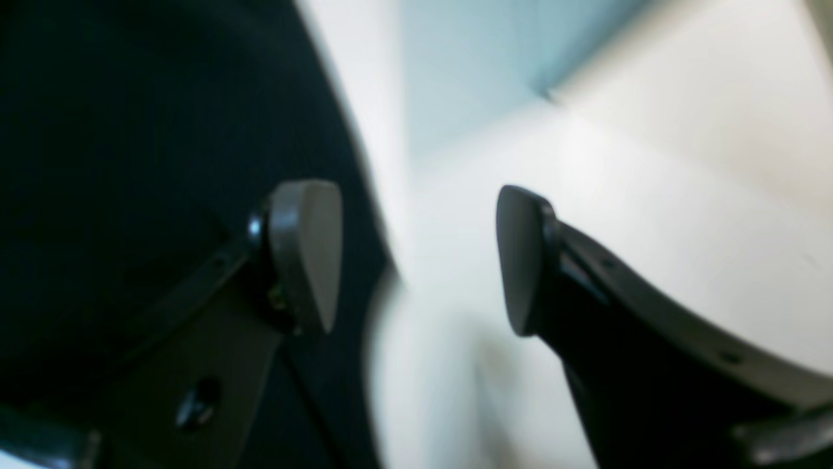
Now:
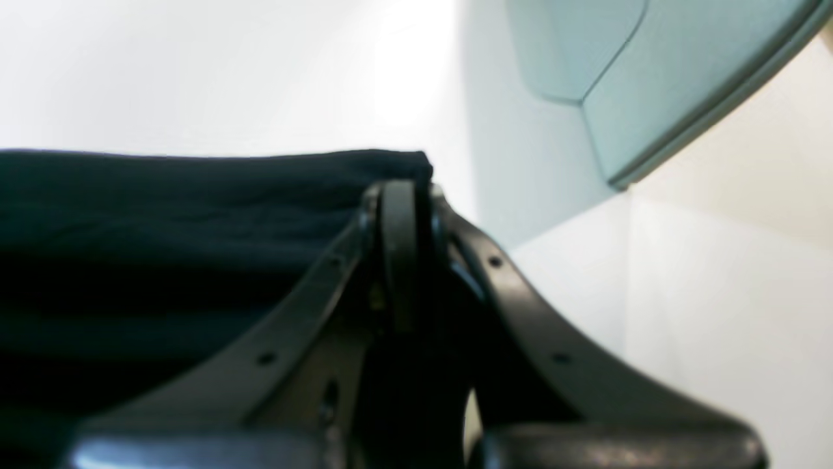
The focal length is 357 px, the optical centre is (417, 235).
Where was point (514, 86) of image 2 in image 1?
out of view
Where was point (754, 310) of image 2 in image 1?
[649, 221]
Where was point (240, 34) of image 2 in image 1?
out of view
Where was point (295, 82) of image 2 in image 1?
out of view
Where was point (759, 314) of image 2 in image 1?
[652, 224]
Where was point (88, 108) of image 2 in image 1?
out of view
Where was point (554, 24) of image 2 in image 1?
out of view
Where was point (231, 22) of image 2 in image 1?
out of view
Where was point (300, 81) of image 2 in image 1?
out of view
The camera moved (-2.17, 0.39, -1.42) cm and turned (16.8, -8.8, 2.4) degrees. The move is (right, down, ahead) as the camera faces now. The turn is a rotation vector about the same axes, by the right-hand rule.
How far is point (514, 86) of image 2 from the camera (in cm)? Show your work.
Match in image 1: out of view, so can't triangulate
Estimated depth ≈ 35.6 cm
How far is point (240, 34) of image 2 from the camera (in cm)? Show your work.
Match in image 1: out of view, so can't triangulate
Estimated depth ≈ 30.6 cm
